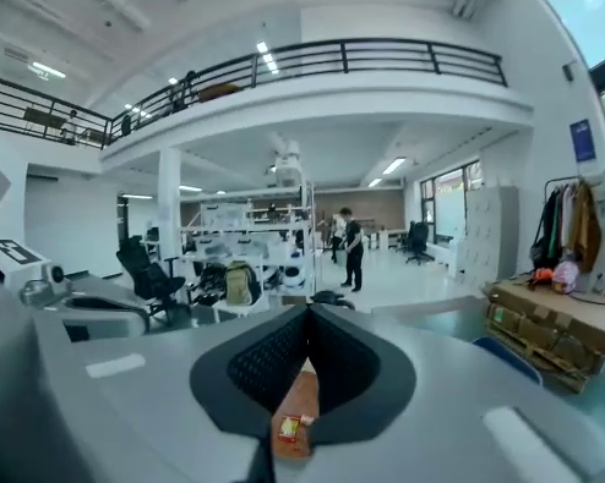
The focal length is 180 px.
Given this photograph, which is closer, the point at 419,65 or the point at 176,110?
the point at 419,65

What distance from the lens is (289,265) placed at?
92.79 inches

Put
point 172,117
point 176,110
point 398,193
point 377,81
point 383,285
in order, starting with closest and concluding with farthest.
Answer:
point 377,81
point 172,117
point 176,110
point 383,285
point 398,193

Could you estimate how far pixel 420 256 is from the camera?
4880mm

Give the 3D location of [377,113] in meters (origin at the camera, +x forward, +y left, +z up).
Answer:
(1.598, -0.806, 1.361)

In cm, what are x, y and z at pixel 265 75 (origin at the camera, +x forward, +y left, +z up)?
(192.6, 55.3, 226.2)

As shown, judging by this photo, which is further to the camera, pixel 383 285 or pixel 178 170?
pixel 383 285

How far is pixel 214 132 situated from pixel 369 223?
4.840 metres

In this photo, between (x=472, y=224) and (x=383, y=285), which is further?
(x=383, y=285)

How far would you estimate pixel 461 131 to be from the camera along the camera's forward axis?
2.226m

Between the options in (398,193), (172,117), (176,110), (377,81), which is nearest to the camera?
(377,81)

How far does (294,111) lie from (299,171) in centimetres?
69.9

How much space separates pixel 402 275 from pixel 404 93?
360.8 centimetres

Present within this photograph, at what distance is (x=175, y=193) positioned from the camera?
2430 millimetres

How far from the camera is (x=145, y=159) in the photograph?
2.431 m

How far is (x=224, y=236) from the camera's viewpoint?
227.2 centimetres

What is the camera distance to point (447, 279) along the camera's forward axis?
325.7 cm

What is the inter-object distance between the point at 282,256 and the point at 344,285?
2.024 meters

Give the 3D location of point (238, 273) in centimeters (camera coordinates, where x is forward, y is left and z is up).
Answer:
(172.7, 60.7, -30.9)

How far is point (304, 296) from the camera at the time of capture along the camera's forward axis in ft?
7.648

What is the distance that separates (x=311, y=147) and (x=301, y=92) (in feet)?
5.452

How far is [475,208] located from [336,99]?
2.922m

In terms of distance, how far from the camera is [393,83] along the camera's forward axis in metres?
1.409
